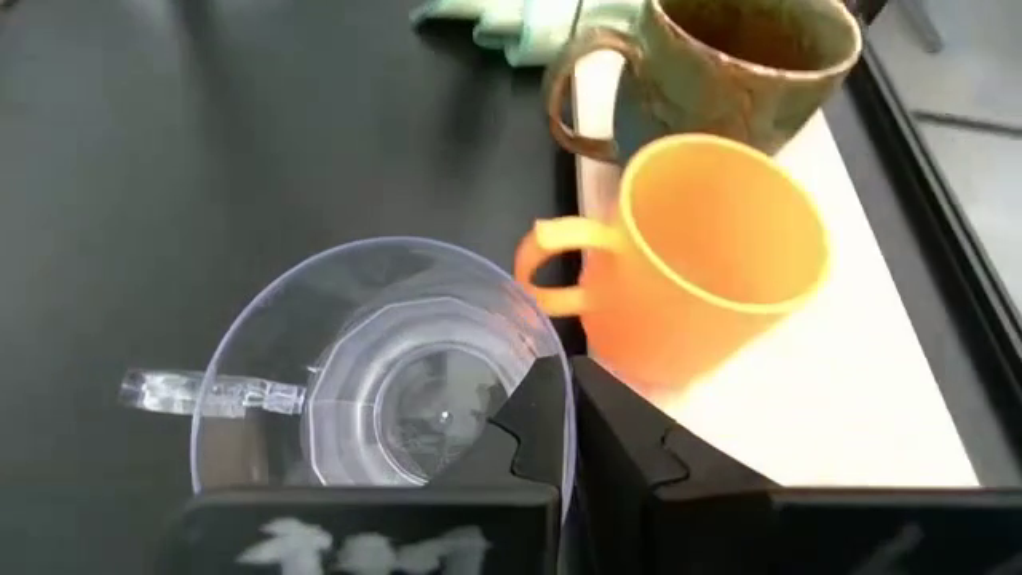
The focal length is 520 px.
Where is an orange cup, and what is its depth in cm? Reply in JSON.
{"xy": [708, 254], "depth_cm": 25.6}
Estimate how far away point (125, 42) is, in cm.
37.8
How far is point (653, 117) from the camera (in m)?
0.253
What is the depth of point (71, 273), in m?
0.285
